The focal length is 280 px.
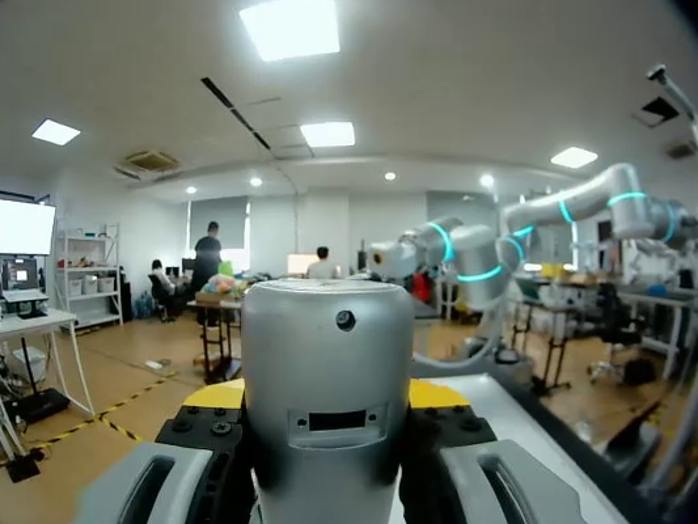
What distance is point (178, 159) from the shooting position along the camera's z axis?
334.4cm

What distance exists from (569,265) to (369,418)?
5541mm

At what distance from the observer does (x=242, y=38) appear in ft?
4.518

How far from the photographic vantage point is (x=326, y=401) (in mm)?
67

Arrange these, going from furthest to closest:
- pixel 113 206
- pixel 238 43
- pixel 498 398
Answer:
pixel 113 206
pixel 238 43
pixel 498 398

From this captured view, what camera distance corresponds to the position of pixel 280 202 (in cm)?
500.6

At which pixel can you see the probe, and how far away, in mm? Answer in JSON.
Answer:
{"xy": [328, 436], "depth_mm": 67}

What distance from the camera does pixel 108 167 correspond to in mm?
2933

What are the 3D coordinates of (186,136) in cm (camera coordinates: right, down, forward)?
(-196.1, -154.5, 272.2)

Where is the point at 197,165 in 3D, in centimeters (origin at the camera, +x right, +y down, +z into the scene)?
(-238.3, -153.8, 373.4)

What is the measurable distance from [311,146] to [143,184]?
325.0 centimetres

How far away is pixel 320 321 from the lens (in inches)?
2.69

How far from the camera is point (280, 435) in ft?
0.218

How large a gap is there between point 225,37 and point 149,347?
334.8 centimetres

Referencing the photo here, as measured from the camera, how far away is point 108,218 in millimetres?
3432

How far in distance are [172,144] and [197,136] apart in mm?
450

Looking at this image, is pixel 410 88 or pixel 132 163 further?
pixel 132 163

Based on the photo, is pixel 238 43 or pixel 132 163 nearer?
pixel 238 43
